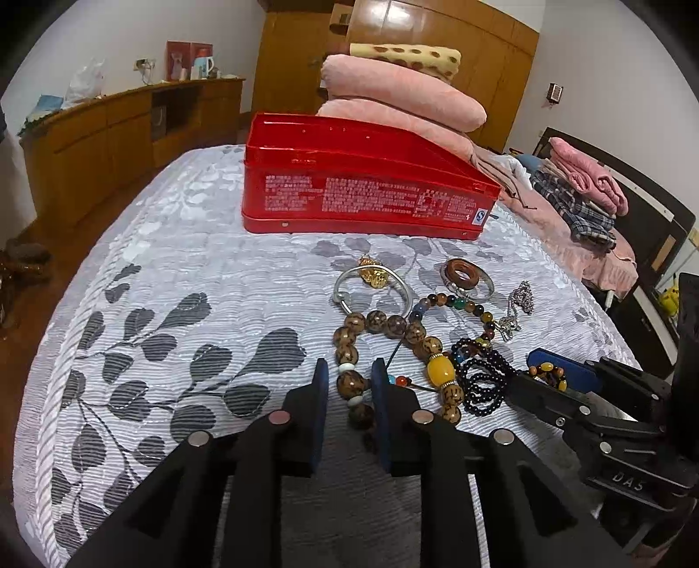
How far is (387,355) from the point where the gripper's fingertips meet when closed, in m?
0.02

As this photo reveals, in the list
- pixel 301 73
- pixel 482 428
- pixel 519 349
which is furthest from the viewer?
pixel 301 73

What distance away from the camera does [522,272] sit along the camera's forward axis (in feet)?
0.81

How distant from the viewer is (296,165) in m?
0.17

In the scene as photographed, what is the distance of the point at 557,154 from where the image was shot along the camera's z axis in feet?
2.86

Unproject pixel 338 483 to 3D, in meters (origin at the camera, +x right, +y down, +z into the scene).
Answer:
(-0.004, 0.073, 0.088)

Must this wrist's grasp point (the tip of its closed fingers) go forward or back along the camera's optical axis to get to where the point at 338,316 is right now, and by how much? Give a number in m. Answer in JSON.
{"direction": "forward", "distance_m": 0.022}

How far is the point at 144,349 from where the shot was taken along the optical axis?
10.7 centimetres

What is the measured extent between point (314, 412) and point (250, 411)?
3.8 centimetres

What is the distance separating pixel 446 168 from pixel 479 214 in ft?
0.37

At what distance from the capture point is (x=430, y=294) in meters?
0.18

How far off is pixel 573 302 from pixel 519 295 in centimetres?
11.8

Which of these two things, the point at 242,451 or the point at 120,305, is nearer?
the point at 242,451

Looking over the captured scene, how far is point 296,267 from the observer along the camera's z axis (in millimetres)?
176

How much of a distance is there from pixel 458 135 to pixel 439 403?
1.09 metres

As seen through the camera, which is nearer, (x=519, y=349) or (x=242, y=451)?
(x=242, y=451)

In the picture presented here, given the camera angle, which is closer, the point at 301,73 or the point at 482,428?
the point at 482,428

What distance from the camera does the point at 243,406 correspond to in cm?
10.4

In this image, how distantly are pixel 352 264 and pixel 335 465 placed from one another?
13.4 cm

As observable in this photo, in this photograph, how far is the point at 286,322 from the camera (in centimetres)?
14.2

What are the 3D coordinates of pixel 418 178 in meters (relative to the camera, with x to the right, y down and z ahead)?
(0.056, -0.097, 0.198)

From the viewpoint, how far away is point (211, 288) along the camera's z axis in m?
0.15

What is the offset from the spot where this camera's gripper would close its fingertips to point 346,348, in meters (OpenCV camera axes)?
(-0.002, -0.010, 0.001)

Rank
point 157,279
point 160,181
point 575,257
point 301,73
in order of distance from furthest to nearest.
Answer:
point 301,73 → point 575,257 → point 160,181 → point 157,279

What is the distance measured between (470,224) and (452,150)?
0.85 meters

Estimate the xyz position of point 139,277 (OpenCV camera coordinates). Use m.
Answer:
(-0.140, -0.014, 0.138)

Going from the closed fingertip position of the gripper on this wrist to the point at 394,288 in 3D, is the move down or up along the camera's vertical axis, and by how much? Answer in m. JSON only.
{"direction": "up", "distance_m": 0.041}
